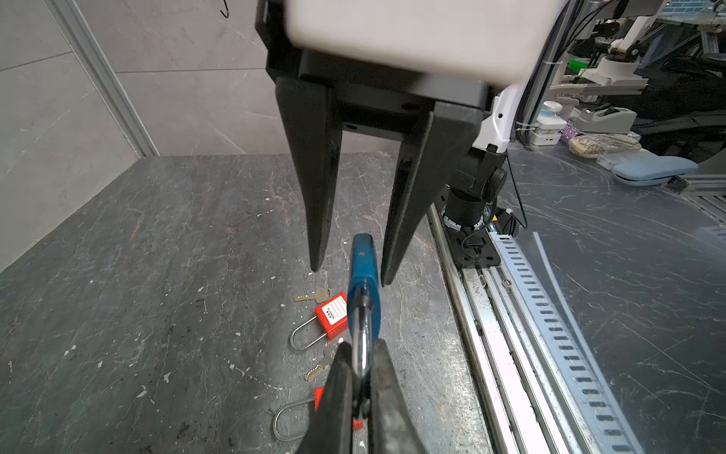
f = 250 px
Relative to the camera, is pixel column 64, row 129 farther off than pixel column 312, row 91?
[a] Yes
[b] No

[a] Yes

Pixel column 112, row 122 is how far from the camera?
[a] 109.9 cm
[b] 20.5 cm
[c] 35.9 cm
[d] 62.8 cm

[d] 62.8 cm

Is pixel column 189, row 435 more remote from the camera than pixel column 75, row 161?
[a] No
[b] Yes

[a] No

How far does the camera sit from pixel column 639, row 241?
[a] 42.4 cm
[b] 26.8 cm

[a] 42.4 cm

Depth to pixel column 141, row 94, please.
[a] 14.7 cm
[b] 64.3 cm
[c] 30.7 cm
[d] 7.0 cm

[b] 64.3 cm

